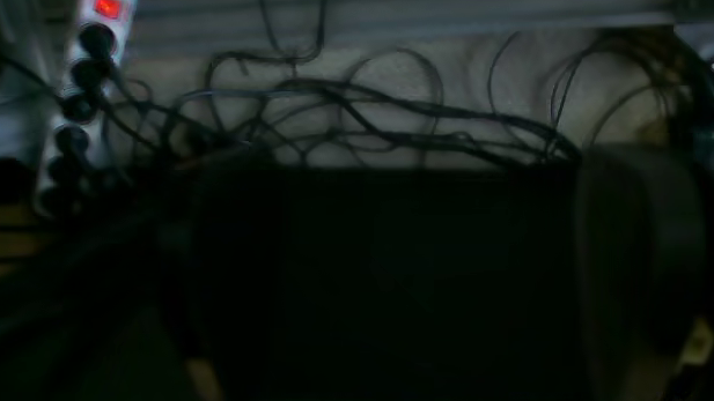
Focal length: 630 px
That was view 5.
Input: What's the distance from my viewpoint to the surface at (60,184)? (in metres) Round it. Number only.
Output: 0.77
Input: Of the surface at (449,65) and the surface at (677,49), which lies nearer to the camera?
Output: surface at (677,49)
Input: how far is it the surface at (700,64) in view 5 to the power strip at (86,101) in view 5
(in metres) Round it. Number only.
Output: 0.66
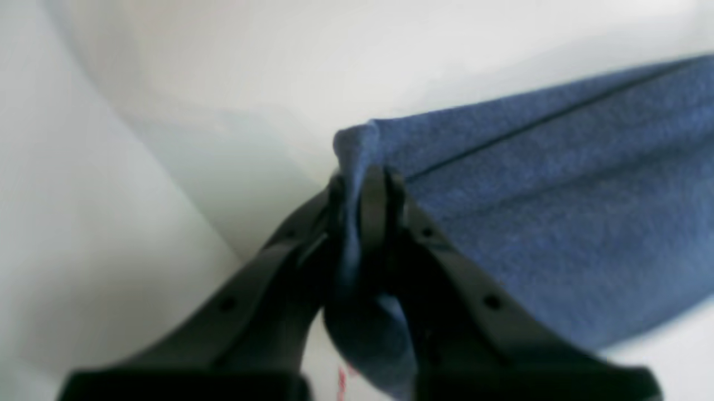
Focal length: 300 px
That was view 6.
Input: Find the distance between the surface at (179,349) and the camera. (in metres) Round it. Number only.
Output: 0.05
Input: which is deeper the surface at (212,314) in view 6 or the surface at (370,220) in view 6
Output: surface at (370,220) in view 6
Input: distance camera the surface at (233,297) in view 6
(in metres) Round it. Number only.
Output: 0.06
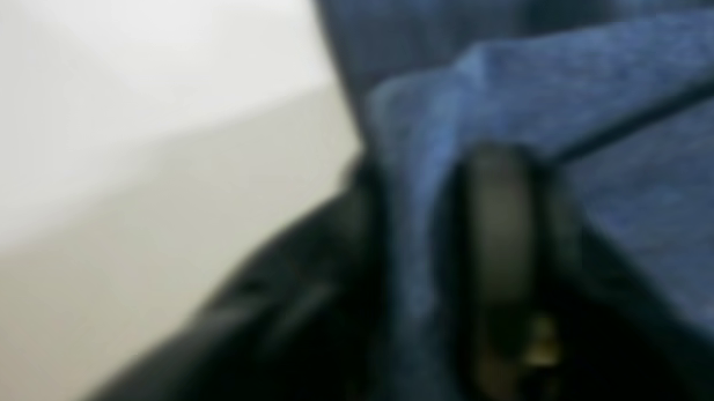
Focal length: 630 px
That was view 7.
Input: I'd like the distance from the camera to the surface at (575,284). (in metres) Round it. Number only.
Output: 0.08
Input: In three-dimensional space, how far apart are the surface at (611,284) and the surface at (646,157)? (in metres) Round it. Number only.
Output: 0.06
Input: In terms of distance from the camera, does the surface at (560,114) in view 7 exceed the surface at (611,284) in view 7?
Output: yes
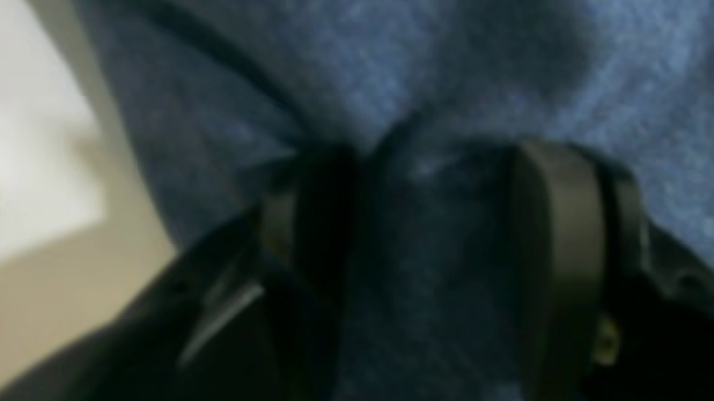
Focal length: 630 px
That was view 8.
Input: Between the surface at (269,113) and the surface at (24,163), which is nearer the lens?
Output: surface at (269,113)
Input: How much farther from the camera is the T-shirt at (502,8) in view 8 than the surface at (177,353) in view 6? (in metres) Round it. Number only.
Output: 0.06
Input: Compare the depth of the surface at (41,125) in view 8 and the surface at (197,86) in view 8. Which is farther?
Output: surface at (41,125) in view 8
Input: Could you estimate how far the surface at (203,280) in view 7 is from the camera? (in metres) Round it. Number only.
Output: 0.18
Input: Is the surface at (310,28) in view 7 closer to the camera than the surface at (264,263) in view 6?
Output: no
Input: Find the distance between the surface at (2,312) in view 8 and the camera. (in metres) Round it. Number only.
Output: 0.13
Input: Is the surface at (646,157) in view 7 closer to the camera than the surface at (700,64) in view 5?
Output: yes
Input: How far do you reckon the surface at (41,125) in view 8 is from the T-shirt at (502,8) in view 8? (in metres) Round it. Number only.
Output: 0.09
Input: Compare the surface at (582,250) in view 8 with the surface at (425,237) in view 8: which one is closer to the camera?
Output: surface at (582,250) in view 8
